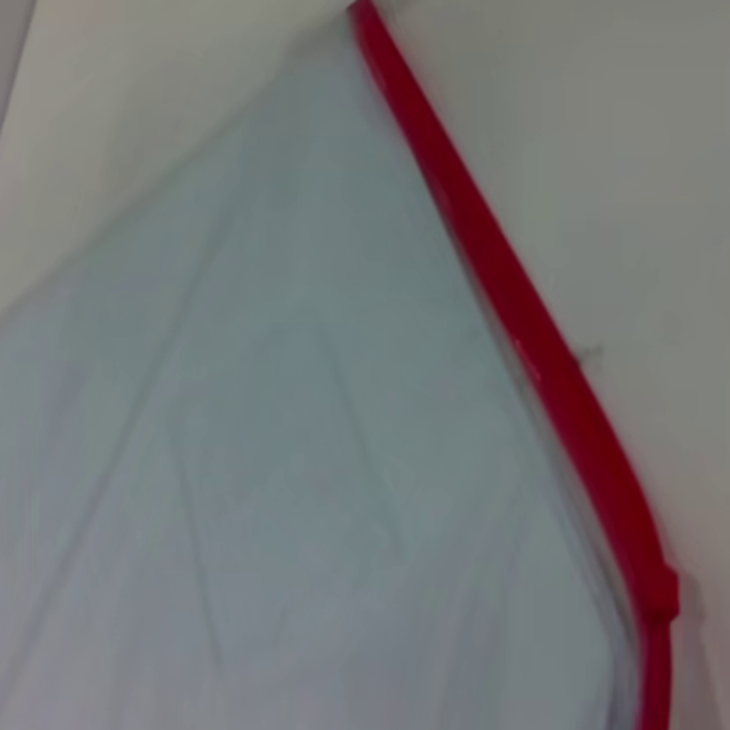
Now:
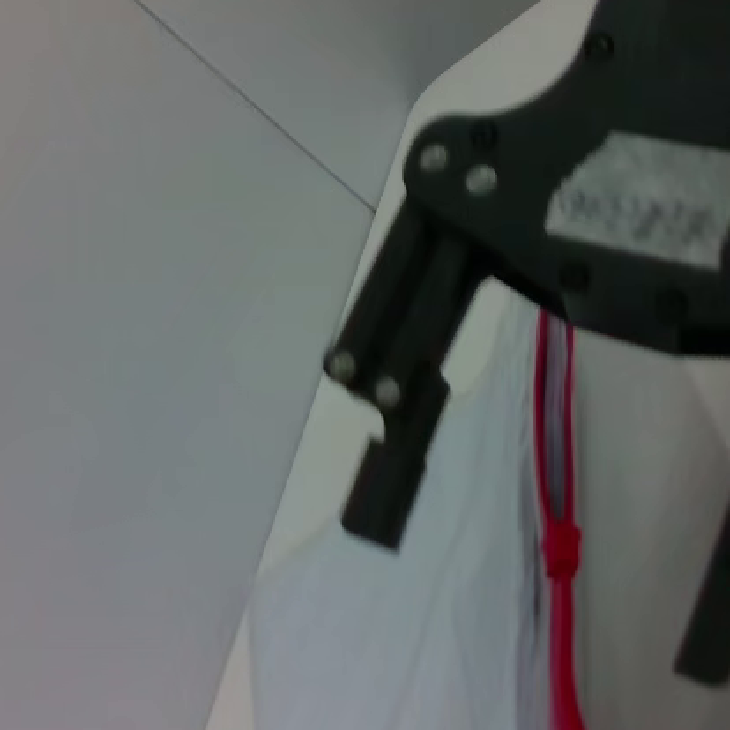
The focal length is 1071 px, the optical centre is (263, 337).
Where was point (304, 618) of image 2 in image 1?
out of view
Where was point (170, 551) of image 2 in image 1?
out of view
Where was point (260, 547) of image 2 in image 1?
out of view
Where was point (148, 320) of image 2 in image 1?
out of view
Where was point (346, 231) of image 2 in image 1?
out of view
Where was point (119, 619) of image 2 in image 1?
out of view
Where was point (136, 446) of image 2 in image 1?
out of view
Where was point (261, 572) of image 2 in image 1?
out of view
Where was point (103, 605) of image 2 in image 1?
out of view
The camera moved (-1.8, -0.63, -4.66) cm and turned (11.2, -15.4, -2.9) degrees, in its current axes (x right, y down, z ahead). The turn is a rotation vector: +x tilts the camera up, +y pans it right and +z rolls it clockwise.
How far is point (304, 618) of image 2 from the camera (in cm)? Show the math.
Same point in image 1: out of view, so can't triangulate
Depth by eye ≈ 54.5 cm
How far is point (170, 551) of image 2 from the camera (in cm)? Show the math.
Same point in image 1: out of view, so can't triangulate
Depth by eye ≈ 58.1 cm
